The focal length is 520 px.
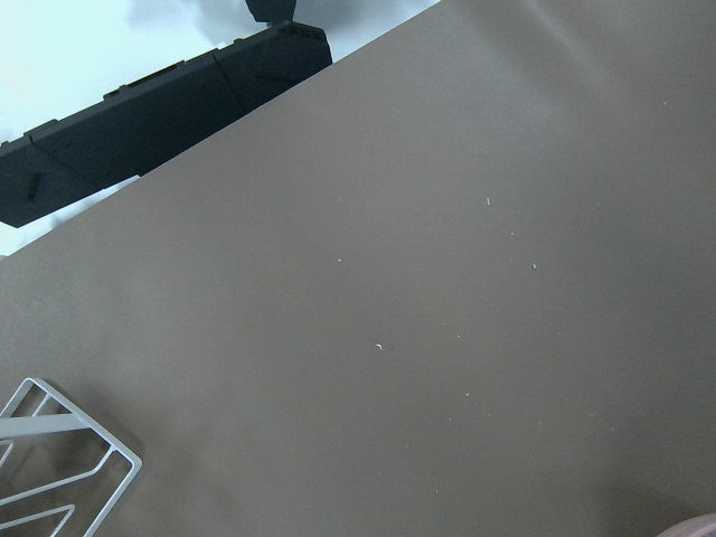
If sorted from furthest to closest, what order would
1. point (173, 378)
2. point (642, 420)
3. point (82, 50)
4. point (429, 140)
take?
point (82, 50), point (429, 140), point (173, 378), point (642, 420)

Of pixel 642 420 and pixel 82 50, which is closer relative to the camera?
pixel 642 420

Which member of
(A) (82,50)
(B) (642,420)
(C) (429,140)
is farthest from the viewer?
(A) (82,50)

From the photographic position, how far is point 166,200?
0.502m

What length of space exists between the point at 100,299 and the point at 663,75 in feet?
1.875

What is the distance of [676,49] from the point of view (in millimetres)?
495

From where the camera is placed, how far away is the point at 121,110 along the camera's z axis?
482 mm

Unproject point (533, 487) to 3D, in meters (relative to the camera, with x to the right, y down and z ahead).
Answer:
(0.142, 0.175, 0.422)

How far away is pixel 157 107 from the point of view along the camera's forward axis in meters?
0.499

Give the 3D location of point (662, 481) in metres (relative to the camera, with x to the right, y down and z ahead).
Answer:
(0.244, 0.169, 0.415)

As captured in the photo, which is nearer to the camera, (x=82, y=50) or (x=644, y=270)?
(x=644, y=270)

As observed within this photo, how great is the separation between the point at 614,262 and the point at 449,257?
14.4cm

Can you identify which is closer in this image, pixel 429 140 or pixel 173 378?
pixel 173 378

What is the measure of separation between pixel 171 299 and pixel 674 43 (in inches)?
21.08

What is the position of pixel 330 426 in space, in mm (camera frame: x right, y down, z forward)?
(-24, 133, 445)

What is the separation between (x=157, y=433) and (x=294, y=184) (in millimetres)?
257

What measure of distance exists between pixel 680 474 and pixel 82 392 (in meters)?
0.514

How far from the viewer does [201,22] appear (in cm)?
66.0

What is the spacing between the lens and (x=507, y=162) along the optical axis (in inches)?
19.06

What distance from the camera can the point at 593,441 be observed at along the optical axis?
42.6 cm

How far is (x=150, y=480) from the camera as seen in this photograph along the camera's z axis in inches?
17.61

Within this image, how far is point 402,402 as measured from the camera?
1.461 feet

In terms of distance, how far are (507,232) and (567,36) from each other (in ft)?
0.687
